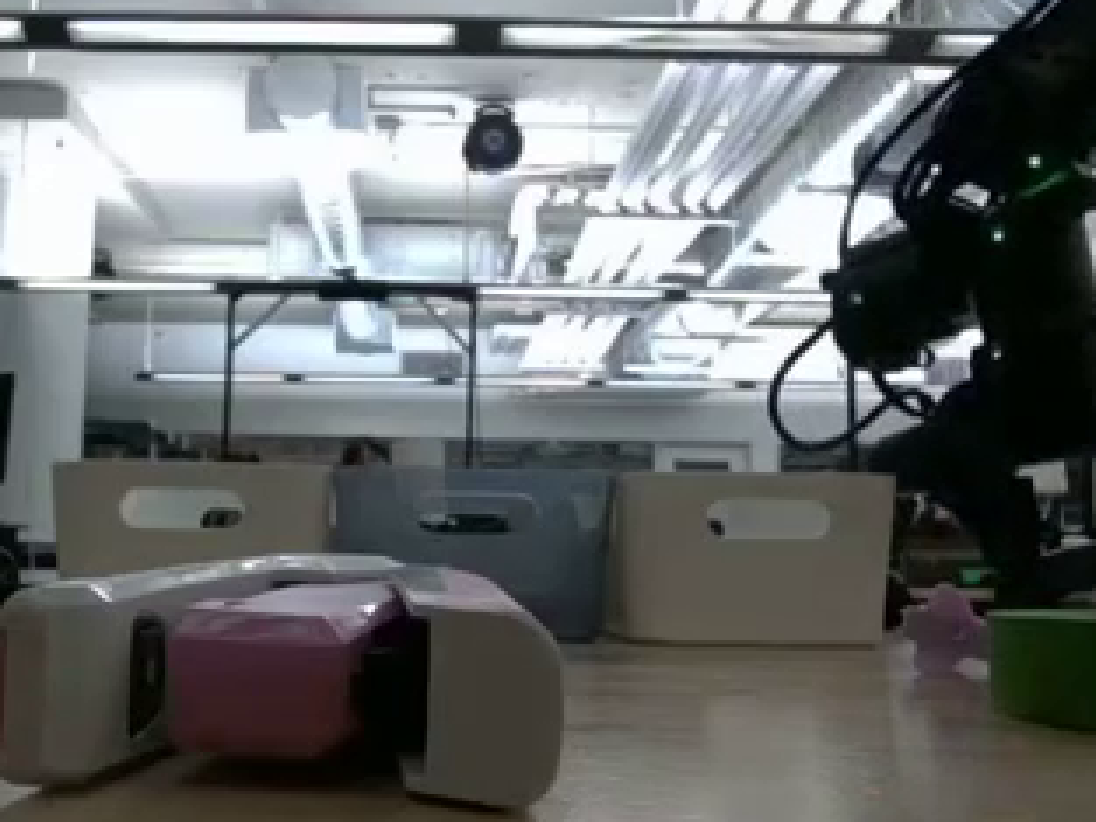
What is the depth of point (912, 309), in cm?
62.2
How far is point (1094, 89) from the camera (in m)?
0.57
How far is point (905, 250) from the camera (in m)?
0.65
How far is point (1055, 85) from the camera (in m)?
0.56
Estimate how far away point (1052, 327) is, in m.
0.56
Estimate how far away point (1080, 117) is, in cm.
58.1
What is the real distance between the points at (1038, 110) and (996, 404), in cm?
14.9
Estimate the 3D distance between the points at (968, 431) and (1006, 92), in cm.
18.0
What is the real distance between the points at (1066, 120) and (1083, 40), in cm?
3.8
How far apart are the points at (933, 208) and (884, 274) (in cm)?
4.7
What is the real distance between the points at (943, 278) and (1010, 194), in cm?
5.6
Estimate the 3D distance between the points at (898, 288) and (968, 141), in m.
0.08
